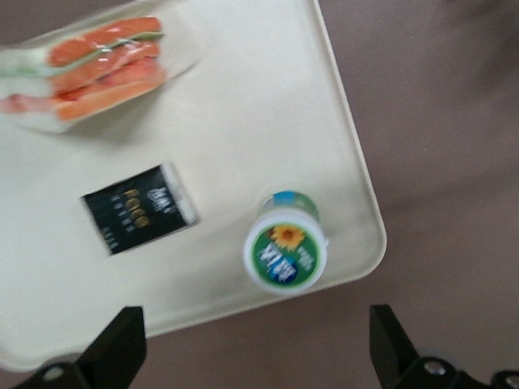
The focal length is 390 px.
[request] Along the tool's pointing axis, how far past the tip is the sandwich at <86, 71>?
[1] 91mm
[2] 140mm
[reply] 1
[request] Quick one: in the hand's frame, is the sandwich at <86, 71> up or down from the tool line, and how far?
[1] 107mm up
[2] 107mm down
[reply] 1
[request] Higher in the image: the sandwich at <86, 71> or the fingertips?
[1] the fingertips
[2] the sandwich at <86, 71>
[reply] 2
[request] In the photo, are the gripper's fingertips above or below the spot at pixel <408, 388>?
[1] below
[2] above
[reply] 2
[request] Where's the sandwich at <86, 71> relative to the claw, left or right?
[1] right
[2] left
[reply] 2
